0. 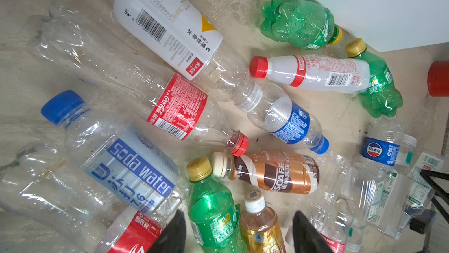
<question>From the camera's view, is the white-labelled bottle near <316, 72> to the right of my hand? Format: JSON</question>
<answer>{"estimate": true}</answer>
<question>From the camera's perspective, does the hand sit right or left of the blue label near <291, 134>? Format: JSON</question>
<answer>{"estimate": "left"}</answer>
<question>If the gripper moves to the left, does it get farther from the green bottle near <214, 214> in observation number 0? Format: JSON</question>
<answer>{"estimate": false}</answer>
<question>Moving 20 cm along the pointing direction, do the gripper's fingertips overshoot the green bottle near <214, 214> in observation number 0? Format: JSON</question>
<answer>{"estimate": true}</answer>
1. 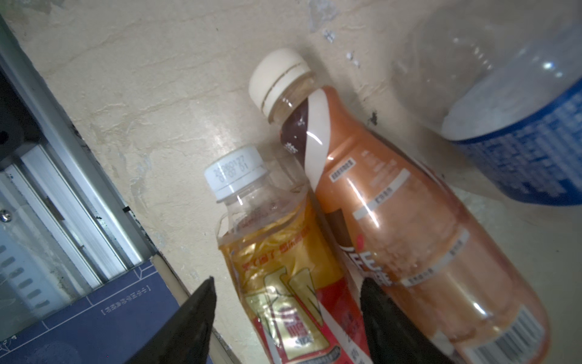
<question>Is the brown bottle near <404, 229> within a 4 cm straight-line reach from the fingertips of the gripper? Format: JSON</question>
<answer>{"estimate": false}</answer>
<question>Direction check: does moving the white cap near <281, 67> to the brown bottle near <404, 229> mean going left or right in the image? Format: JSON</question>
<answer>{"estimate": "right"}</answer>
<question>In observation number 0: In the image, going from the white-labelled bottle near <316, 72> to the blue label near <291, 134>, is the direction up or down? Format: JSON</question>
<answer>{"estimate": "down"}</answer>
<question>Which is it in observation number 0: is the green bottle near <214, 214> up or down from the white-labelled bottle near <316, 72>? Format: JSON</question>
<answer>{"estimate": "down"}</answer>
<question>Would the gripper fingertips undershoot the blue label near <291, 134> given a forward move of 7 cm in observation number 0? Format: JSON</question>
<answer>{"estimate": true}</answer>
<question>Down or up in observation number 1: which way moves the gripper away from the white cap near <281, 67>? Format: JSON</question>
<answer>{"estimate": "down"}</answer>
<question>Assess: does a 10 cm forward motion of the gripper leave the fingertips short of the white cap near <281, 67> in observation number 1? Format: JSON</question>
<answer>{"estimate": false}</answer>
